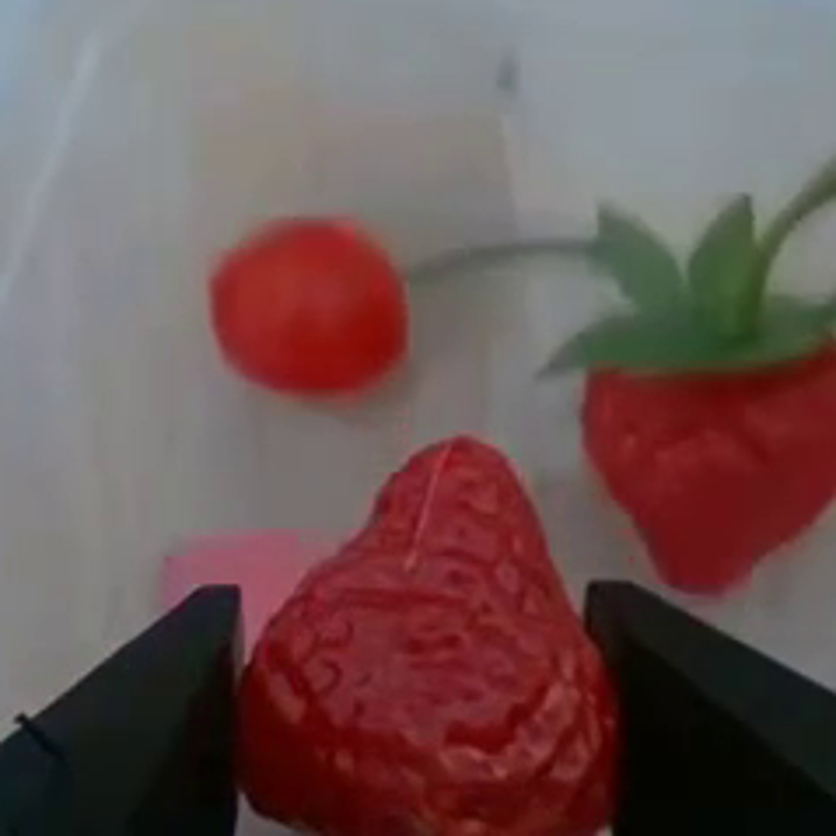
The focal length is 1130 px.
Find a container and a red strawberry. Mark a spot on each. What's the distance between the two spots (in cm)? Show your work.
Container: pixel (431, 29), depth ≈ 16.3 cm
Red strawberry: pixel (424, 725), depth ≈ 8.2 cm
Offset in the image plane ≈ 8.0 cm
Depth offset = 16.3 - 8.2 = 8.1 cm
Distance = sqrt(offset in the image plane^2 + depth offset^2) = sqrt(8.0^2 + 8.1^2) = 11.4 cm
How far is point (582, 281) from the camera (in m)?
0.153
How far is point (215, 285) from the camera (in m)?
0.146
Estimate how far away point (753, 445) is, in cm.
11.9
